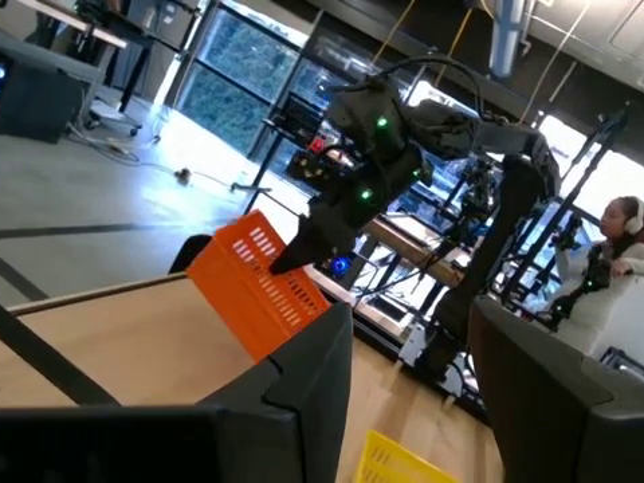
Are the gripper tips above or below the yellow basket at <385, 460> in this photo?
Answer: The gripper tips appear above the yellow basket at <385, 460> in the photo.
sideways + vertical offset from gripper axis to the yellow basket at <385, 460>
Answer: The gripper should go 0.2 inches right and 12.5 inches down.
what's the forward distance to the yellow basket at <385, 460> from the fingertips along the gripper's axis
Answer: Around 10.2 inches forward.
